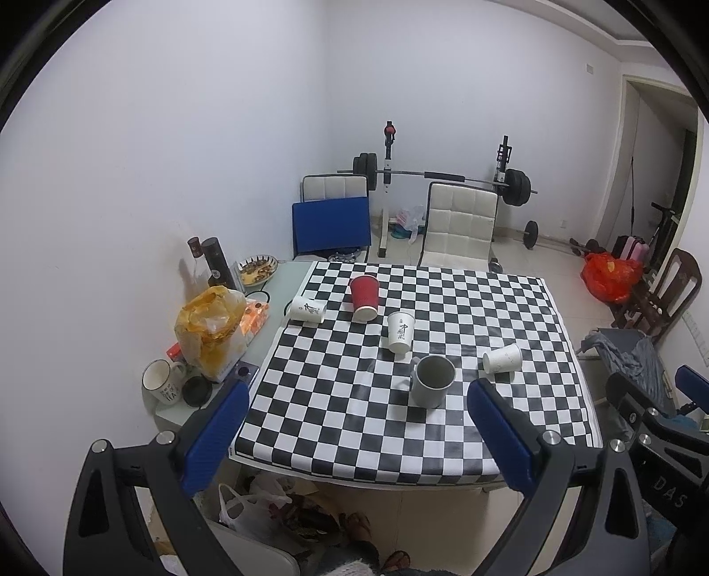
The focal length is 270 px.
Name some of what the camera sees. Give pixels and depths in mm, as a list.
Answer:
- tabletop [443,461]: 479 mm

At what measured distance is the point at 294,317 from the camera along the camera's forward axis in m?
0.767

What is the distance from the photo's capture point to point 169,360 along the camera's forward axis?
64.4 cm

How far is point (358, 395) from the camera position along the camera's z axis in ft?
2.007

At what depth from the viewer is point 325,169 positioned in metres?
2.032

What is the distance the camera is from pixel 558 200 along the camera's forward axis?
2.184 meters

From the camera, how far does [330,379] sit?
2.120 feet

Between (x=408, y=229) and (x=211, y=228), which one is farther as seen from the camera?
(x=408, y=229)

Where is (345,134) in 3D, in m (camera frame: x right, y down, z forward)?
(-0.096, -1.510, 2.137)

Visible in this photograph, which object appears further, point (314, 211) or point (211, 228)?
point (314, 211)

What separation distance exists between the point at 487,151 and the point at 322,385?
2.495 m

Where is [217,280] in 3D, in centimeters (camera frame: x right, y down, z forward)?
(-40.3, -5.9, 71.9)

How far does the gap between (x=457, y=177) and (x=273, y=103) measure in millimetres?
1570

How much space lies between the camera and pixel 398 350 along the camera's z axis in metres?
0.682

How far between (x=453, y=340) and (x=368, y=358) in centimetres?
24.4

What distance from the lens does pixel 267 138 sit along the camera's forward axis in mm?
1073

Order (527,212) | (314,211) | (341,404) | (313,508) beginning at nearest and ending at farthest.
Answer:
1. (341,404)
2. (313,508)
3. (314,211)
4. (527,212)

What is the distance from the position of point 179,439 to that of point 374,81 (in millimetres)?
2588
